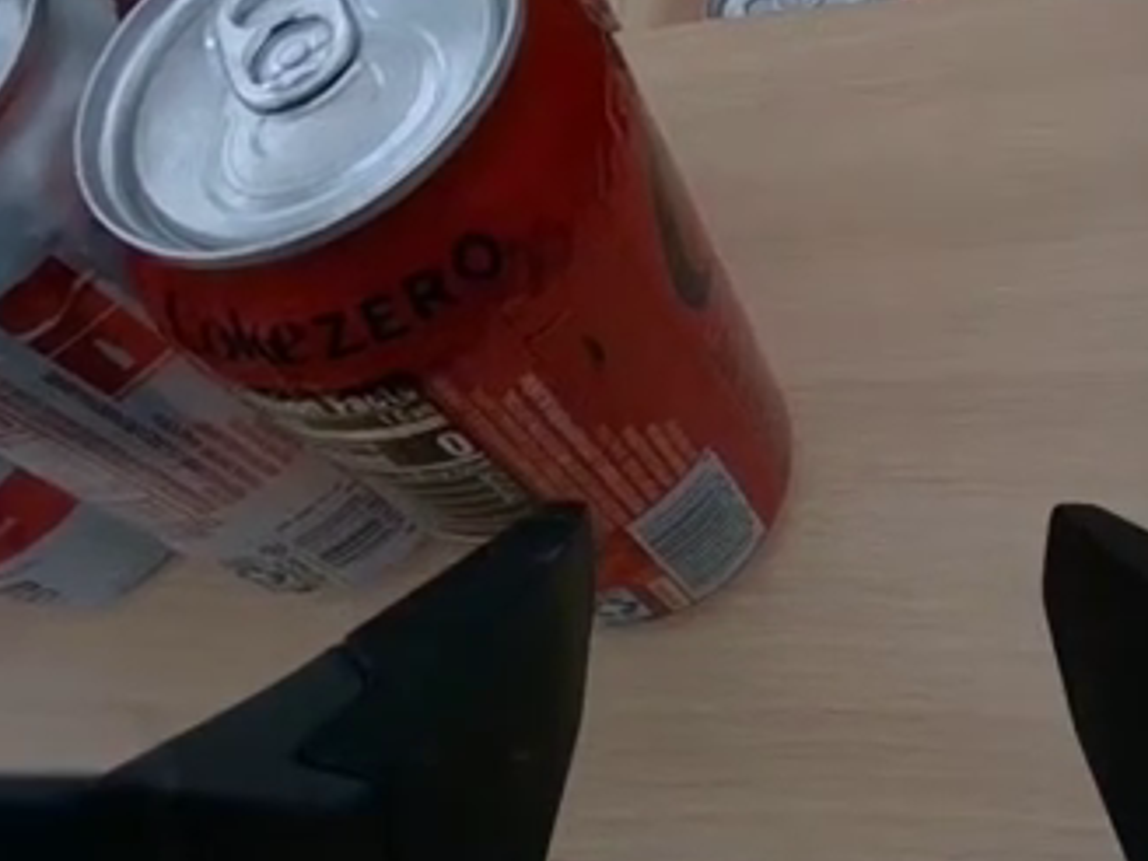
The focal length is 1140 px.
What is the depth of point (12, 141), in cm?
13.4
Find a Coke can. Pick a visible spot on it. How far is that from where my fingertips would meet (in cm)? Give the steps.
Where the fingertips would meet: pixel (830, 561), depth ~ 11.0 cm
Coke can: pixel (379, 180), depth ~ 11.0 cm
Ahead = object depth - fingertip depth = 11.0 - 11.0 = 0.0 cm
Right of the fingertips ~ -4.4 cm
Down from the fingertips ~ -3.7 cm
Distance = sqrt(ahead**2 + right**2 + down**2) = sqrt(0.0**2 + (-4.4)**2 + (-3.7)**2) = 5.7 cm
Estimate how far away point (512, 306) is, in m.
0.122
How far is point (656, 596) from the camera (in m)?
0.192
